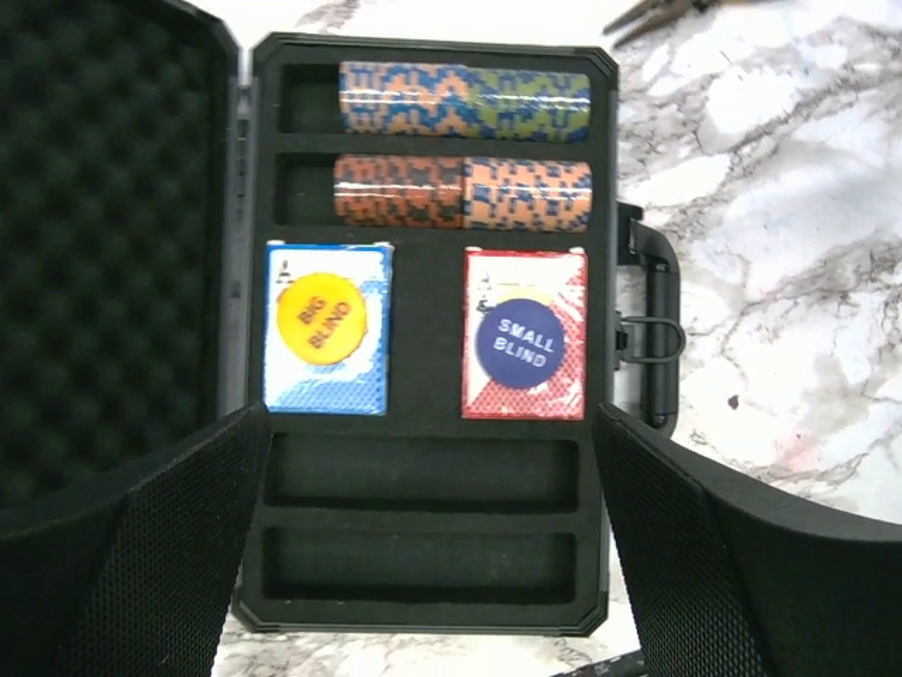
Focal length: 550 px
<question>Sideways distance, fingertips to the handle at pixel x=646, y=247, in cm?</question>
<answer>Right: 12.0 centimeters</answer>
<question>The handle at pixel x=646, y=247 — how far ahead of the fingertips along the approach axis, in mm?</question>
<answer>173 millimeters</answer>
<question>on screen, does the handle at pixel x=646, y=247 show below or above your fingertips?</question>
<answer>Above</answer>
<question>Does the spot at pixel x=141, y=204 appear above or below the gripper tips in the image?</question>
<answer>Above</answer>
